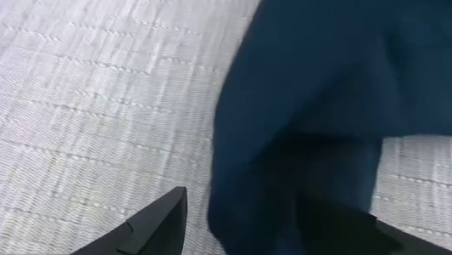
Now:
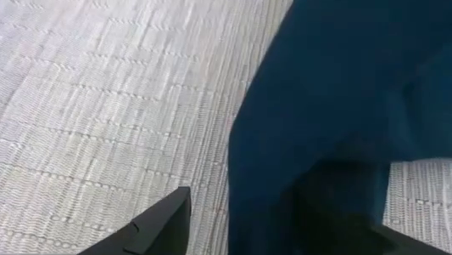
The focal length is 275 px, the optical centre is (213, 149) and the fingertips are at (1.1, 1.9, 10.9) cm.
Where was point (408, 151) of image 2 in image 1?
[398, 122]
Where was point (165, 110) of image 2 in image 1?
[155, 84]
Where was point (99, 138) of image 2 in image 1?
[86, 112]
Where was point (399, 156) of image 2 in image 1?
[388, 128]
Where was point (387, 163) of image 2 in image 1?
[379, 138]
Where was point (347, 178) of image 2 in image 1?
[338, 154]
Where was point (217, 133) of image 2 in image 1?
[208, 108]
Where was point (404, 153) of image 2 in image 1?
[393, 124]
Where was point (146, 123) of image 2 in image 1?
[135, 97]
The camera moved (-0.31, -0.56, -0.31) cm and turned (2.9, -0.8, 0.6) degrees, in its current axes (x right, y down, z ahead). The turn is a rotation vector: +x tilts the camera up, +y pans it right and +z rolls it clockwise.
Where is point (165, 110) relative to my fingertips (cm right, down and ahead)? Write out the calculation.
Match in image 1: (155, 84)
Lens distortion: small
Without the rotation = (155, 84) rotated by (-2.9, 0.8, -0.6) degrees = (159, 99)
Shift in y = 99 - 110 = -11 px
Pixels from centre = 99 - 149 = -50 px
Depth = (focal length * move down - pixels from centre * move ahead) / shift = (275 * (-0.56) - (-50) * (-0.31)) / (-11) = (-154 - 15.5) / (-11) = -169.5 / (-11) = 15.4 cm
Right of the camera = (x - centre x) * depth / focal length = (165 - 213) * 15.4 / 275 = -2.7 cm
Down from the camera = (y - centre y) * depth / focal length = (110 - 149) * 15.4 / 275 = -2.2 cm
Offset = (right, down, depth) - fingertips = (-2.7, -2.2, 15.4) - (1.1, 1.9, 10.9) = (-3.8, -4.1, 4.5) cm
Between the fingers? no
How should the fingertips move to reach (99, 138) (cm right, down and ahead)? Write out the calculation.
Match in image 1: (86, 112)
Lens distortion: small
Without the rotation = (86, 112) rotated by (-2.9, 0.8, -0.6) degrees = (91, 128)
Shift in y = 128 - 138 = -10 px
Pixels from centre = 128 - 149 = -21 px
Depth = (focal length * move down - pixels from centre * move ahead) / shift = (275 * (-0.56) - (-21) * (-0.31)) / (-10) = (-154 - 6.51) / (-10) = -160.51 / (-10) = 16.1 cm
Right of the camera = (x - centre x) * depth / focal length = (99 - 213) * 16.1 / 275 = -6.7 cm
Down from the camera = (y - centre y) * depth / focal length = (138 - 149) * 16.1 / 275 = -0.6 cm
Offset = (right, down, depth) - fingertips = (-6.7, -0.6, 16.1) - (1.1, 1.9, 10.9) = (-7.8, -2.5, 5.2) cm
Between the fingers? no
